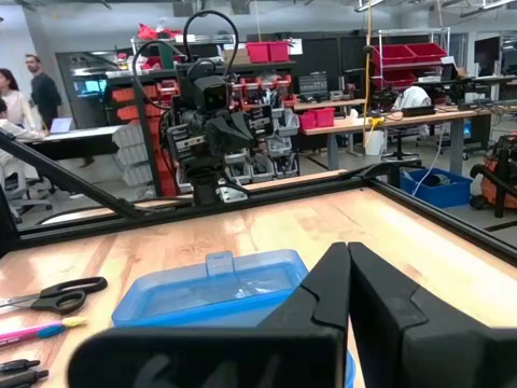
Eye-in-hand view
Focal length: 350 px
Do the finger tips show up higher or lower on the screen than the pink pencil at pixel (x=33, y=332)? Higher.
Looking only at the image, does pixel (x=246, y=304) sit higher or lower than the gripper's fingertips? Lower.
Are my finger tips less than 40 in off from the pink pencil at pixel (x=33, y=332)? Yes.
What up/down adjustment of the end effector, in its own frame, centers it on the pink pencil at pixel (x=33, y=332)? 8.8 in down.
